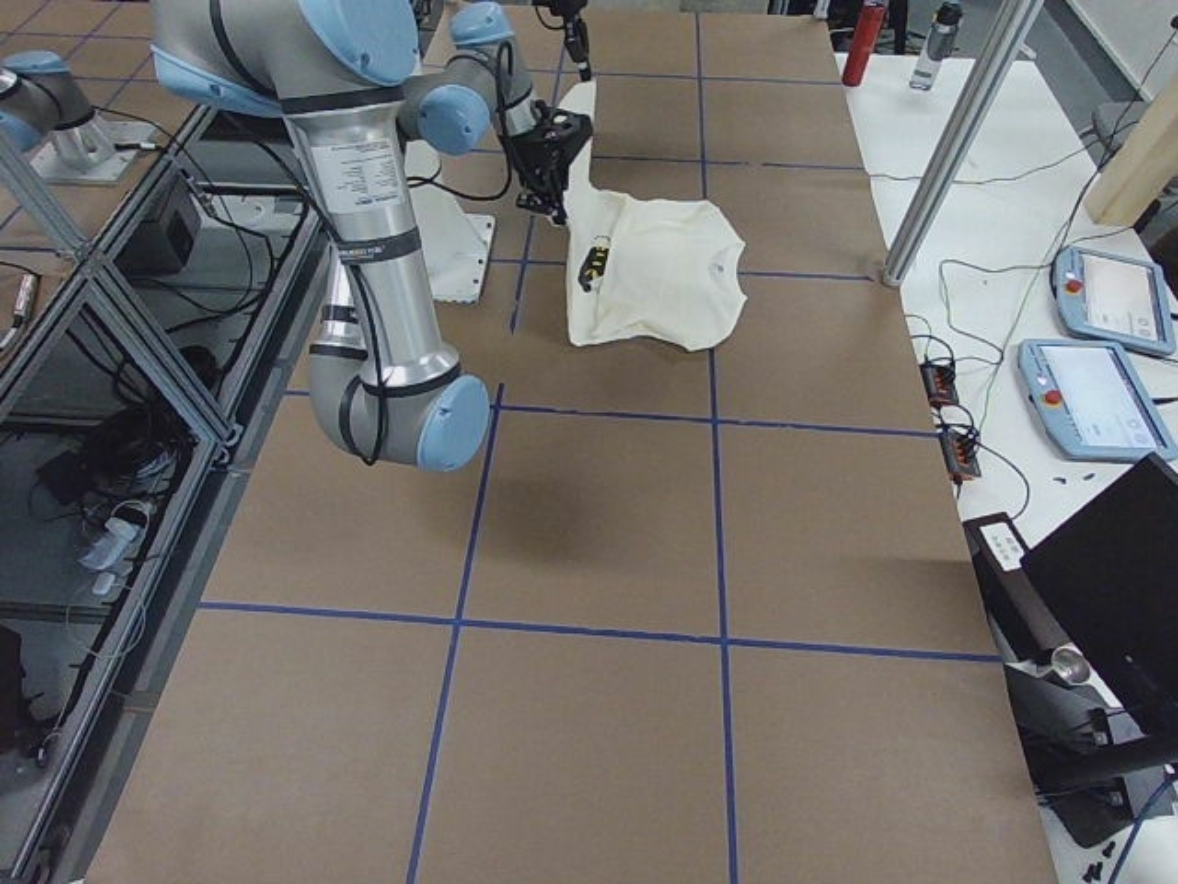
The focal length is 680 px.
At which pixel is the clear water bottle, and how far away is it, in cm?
(939, 39), 197.0 cm
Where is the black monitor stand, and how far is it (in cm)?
(1085, 619), 92.5 cm
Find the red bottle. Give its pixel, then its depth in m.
(866, 34), 1.973 m
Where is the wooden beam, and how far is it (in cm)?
(1143, 164), 158.2 cm
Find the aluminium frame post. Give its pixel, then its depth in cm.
(959, 151), 116.4 cm
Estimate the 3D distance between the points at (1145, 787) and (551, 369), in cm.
110.7
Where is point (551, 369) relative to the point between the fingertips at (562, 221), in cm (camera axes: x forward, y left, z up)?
20.0, 2.9, -22.2
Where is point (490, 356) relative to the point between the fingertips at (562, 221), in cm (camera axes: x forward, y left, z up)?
21.7, 14.8, -19.5
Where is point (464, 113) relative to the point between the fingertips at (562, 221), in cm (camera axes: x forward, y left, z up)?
-31.5, 10.2, 2.9
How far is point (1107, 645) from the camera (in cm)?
90.1
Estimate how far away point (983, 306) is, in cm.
156.2
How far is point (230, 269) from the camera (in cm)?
251.1
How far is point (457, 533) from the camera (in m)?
1.109
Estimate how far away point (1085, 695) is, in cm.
104.7
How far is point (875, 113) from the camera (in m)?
2.024
